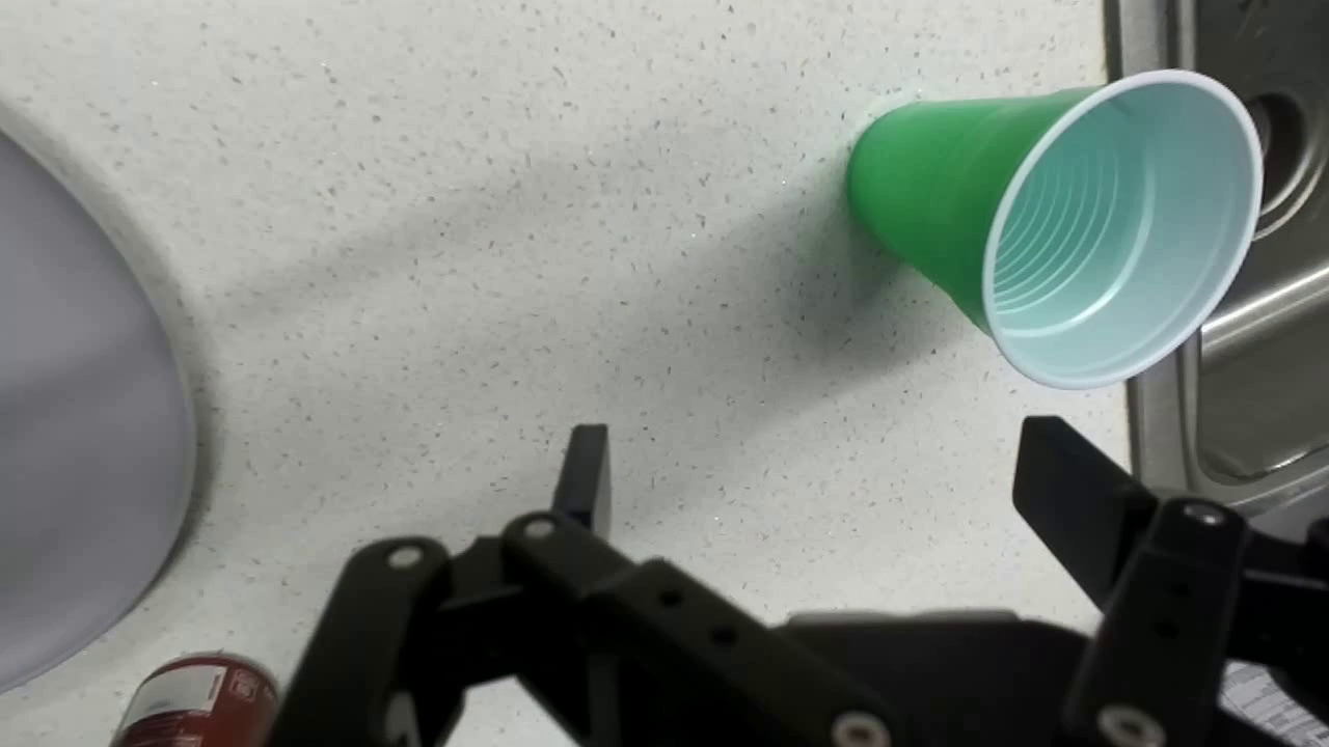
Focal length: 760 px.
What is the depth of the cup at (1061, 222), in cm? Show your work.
True span ~ 8.8 cm
Endpoints: (1044, 94), (1083, 388)
Apparent span = sqrt((1083 - 1044)**2 + (388 - 94)**2) = 297 px
Depth = focal length * true span / apparent span = 760 * 8.8 / 297 = 22.5 cm
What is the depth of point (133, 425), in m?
0.274
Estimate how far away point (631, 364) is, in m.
0.324
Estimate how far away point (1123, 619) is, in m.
0.084
